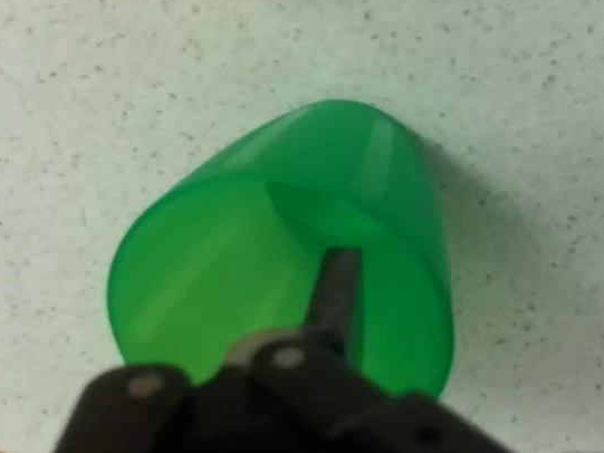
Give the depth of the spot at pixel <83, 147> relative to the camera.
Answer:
10.5 in
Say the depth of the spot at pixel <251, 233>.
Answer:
9.7 in
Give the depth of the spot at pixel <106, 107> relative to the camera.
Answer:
10.1 in
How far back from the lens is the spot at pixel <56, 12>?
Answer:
9.7 in
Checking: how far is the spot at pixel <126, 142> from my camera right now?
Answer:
10.3 in
